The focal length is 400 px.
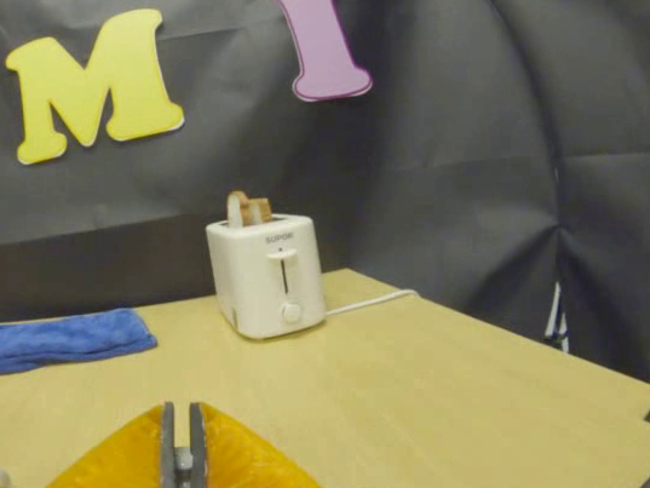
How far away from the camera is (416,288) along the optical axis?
770mm

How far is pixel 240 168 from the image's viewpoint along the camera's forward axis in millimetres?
680

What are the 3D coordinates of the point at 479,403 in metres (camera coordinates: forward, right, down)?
(0.303, 0.152, 0.154)

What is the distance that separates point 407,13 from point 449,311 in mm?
636

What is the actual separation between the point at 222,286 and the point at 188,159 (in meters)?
0.276

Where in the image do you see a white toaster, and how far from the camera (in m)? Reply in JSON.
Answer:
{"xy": [264, 273], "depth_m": 0.481}

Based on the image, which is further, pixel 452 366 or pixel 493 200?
pixel 493 200

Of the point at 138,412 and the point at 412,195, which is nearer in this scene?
the point at 138,412

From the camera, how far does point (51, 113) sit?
0.594 meters

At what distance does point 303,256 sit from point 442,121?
17.42 inches

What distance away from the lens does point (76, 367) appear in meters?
0.412

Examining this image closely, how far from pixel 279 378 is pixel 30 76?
816 mm

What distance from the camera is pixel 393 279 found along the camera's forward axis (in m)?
0.771

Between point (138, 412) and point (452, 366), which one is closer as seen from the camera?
point (138, 412)

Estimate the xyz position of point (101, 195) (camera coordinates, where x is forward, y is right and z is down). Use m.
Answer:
(0.631, -0.414, -0.105)

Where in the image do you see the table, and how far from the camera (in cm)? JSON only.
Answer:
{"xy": [436, 406], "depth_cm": 31.2}

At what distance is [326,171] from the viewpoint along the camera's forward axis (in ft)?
2.346

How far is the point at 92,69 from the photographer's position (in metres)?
0.604

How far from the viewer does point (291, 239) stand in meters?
0.486

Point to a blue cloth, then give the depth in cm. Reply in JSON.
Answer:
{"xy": [42, 342], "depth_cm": 42.8}
